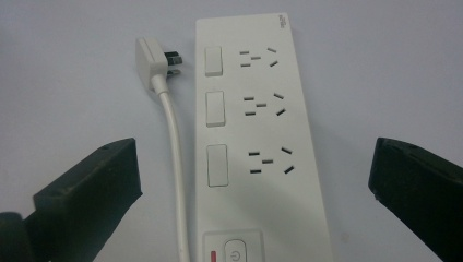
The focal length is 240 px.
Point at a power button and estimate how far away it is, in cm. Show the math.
Position in the image: (235, 246)
Edges: (225, 250), (246, 250)
Size in the image = 246 - 225 = 21 px
True size ≈ 1.3 cm
Distance = focal length * true size / size in the image = 240 * 1.3 / 21 = 14.9 cm
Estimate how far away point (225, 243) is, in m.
0.150
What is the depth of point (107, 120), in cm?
21.4
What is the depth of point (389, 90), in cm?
21.0
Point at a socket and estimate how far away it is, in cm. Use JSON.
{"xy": [261, 219], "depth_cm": 15.5}
